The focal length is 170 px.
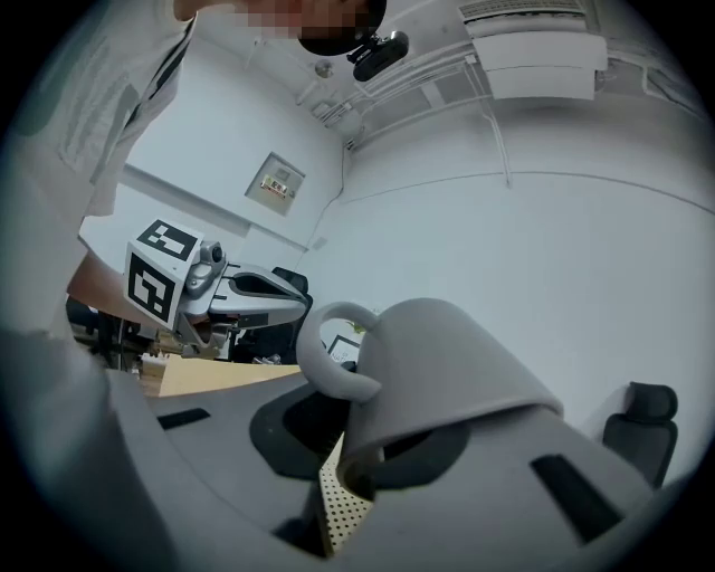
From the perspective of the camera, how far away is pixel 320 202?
6.075 feet

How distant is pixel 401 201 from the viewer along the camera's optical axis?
1234mm

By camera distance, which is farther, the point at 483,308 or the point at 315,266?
the point at 315,266

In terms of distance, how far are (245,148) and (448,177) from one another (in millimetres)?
1817

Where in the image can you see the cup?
[447, 359]

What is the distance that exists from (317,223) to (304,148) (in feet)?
3.031

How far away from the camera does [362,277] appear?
4.172 feet

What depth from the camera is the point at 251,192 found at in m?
1.315

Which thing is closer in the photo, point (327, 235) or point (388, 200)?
point (388, 200)

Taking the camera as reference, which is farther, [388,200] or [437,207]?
[388,200]

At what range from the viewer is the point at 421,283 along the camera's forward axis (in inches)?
37.90

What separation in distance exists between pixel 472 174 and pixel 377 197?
0.801 meters

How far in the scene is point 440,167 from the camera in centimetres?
108.1

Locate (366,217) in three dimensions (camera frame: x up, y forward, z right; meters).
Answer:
(0.584, 1.435, 0.066)

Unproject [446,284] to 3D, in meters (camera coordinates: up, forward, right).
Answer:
(-0.006, 0.864, 0.475)

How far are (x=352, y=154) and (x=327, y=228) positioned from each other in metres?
1.136

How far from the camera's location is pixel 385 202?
4.387ft

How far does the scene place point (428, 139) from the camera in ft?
4.042
